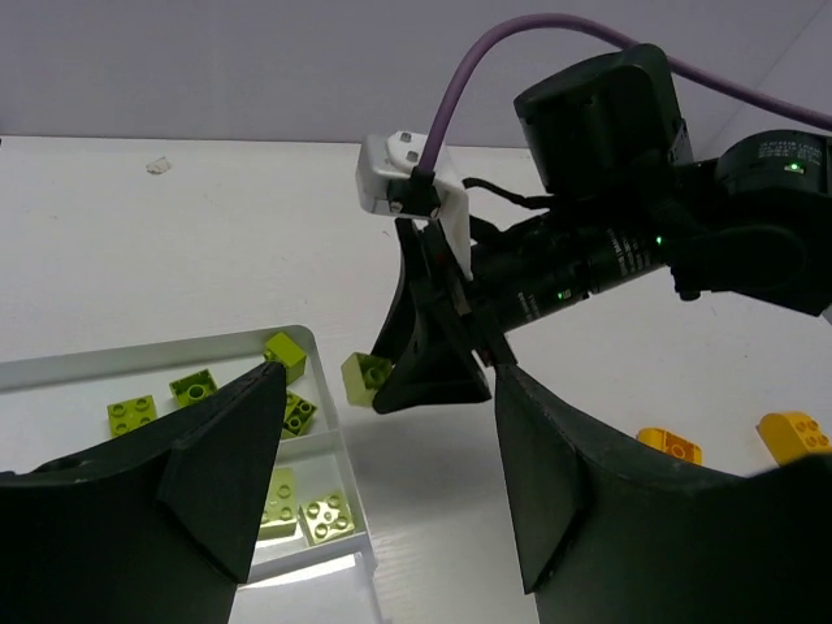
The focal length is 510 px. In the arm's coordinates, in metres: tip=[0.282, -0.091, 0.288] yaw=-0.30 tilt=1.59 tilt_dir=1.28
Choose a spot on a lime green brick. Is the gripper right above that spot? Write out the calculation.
Lime green brick: pixel (128, 415)
Going straight down, the gripper lands at: (301, 590)
Error right in the picture ≈ -0.145 m
Error up in the picture ≈ 0.105 m
Picture right, in the arm's axes = (cos(yaw), sin(yaw)) = (cos(-0.30), sin(-0.30)) = (0.955, -0.296)
Picture up, in the arm's axes = (-sin(yaw), cos(yaw)) = (0.296, 0.955)
Move = error right · picture right + error up · picture up = -0.145 · (0.955, -0.296) + 0.105 · (0.296, 0.955) = (-0.107, 0.143) m
Target = tip + move = (0.282, -0.091) + (-0.107, 0.143) = (0.175, 0.052) m
Length of the move = √((-0.107)² + 0.143²) = 0.179 m
Lined up (within 0.02 m)? 0.179 ≥ 0.02, so no
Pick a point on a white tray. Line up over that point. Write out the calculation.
White tray: pixel (56, 399)
Going straight down, the gripper lands at: (301, 590)
Error right in the picture ≈ -0.207 m
Error up in the picture ≈ 0.120 m
Picture right, in the arm's axes = (cos(yaw), sin(yaw)) = (cos(-0.30), sin(-0.30)) = (0.955, -0.296)
Picture up, in the arm's axes = (-sin(yaw), cos(yaw)) = (0.296, 0.955)
Move = error right · picture right + error up · picture up = -0.207 · (0.955, -0.296) + 0.120 · (0.296, 0.955) = (-0.162, 0.176) m
Target = tip + move = (0.282, -0.091) + (-0.162, 0.176) = (0.120, 0.085) m
Length of the move = √((-0.162)² + 0.176²) = 0.239 m
Lined up before moving (within 0.02 m)? 0.239 ≥ 0.02, so no
